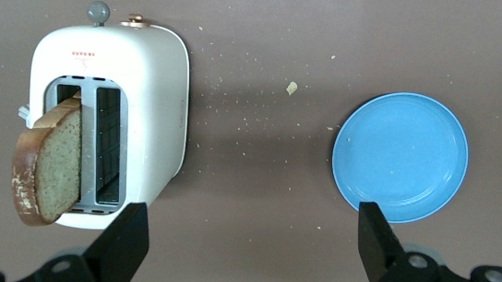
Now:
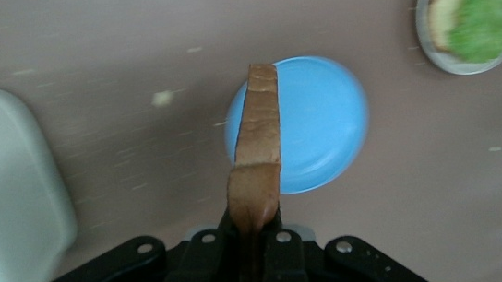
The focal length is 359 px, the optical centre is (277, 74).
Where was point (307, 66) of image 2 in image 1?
[427, 107]
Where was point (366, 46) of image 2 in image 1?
[490, 110]
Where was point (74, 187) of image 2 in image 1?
[196, 133]
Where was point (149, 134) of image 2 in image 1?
[270, 113]
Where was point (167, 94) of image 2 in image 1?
[297, 85]
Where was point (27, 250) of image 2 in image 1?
[162, 160]
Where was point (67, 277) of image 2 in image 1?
on the gripper
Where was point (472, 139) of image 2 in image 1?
out of view
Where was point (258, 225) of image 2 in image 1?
on the gripper
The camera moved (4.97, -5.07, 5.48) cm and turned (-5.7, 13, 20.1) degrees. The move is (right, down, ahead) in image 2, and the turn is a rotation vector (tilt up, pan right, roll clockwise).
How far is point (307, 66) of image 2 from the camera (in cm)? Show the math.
In image 1: (427, 107)
Lens distortion: small
Corrected for the turn = (427, 107) rotated by (5.7, -13, -20.1) degrees = (336, 34)
Parallax in y = 34 − 66 = -32 px
Pixels from centre = 34 − 74 = -40 px
Depth = (focal length × move down − pixels from centre × move ahead) ÷ parallax = (359 × (-5.07) − (-40) × 5.48) ÷ (-32) = (-1820.13 − (-219.2)) ÷ (-32) = -1600.93 ÷ (-32) = 50.0 cm
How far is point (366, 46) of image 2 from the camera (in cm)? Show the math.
In image 1: (490, 110)
Lens distortion: small
Corrected for the turn = (490, 110) rotated by (5.7, -13, -20.1) degrees = (387, 18)
Parallax in y = 18 − 46 = -28 px
Pixels from centre = 18 − 74 = -56 px
Depth = (focal length × move down − pixels from centre × move ahead) ÷ parallax = (359 × (-5.07) − (-56) × 5.48) ÷ (-28) = (-1820.13 − (-306.88)) ÷ (-28) = -1513.25 ÷ (-28) = 54.0 cm
